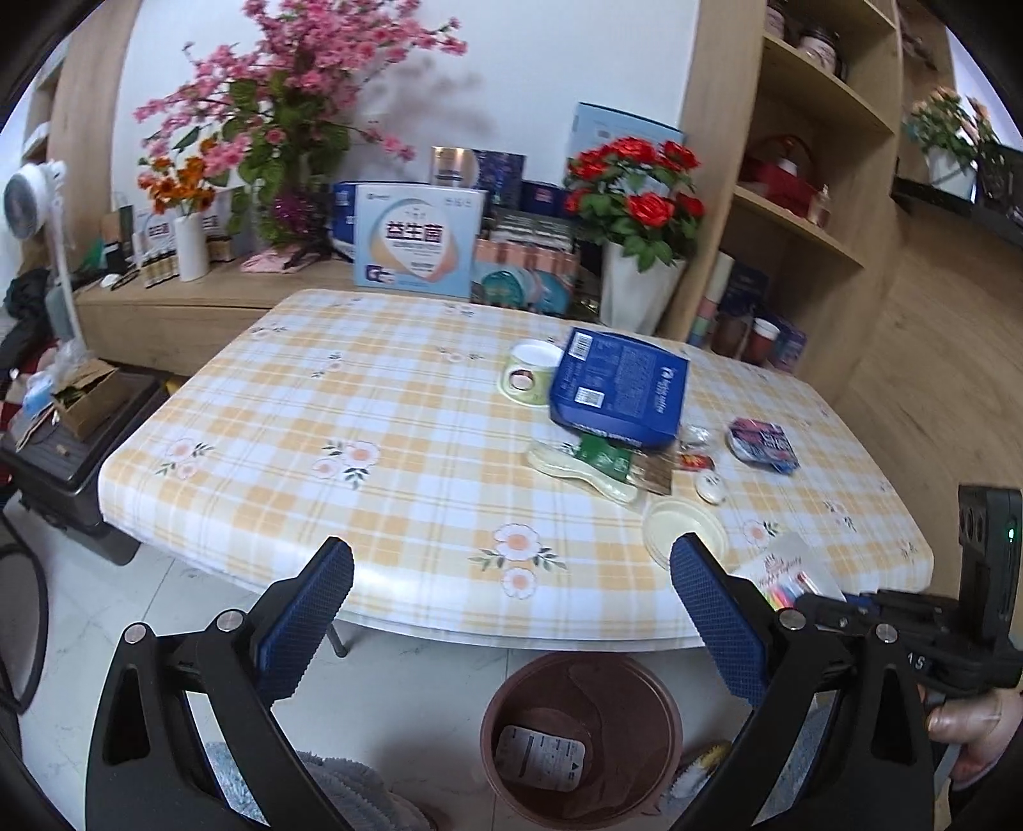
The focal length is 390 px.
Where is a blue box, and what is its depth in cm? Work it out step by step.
Pixel: (619, 388)
Edge pixels: (556, 370), (681, 406)
Span in pixels = sqrt((681 - 556)^2 + (406 - 370)^2) = 130 px
True span: about 14.9 cm
Depth = focal length * true span / span in pixels = 390 * 14.9 / 130 = 44.7 cm
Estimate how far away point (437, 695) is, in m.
0.589
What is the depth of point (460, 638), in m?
0.268
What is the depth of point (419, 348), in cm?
55.2
